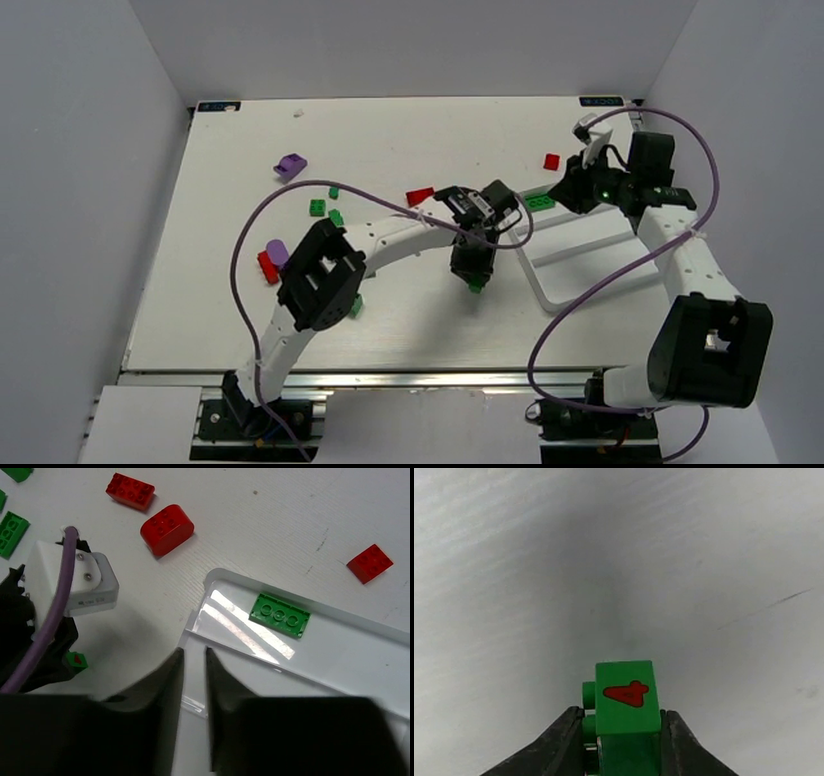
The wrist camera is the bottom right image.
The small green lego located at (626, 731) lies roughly 2.2 cm from the fingertips.
